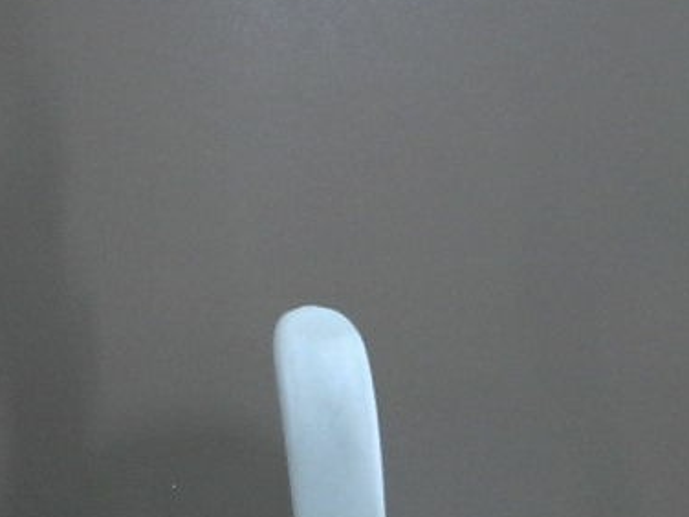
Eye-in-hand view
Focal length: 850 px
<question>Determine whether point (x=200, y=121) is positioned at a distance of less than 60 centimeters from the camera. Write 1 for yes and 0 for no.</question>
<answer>1</answer>
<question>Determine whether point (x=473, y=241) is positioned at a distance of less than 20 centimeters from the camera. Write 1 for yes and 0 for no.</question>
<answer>0</answer>
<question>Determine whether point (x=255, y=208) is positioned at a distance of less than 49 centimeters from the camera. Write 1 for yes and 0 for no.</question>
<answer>1</answer>
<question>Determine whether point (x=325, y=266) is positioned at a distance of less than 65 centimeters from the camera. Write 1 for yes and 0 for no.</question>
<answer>1</answer>
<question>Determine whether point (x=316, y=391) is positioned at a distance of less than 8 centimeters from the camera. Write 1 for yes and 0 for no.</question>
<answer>0</answer>
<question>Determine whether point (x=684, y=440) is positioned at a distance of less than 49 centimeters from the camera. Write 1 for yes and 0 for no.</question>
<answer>1</answer>
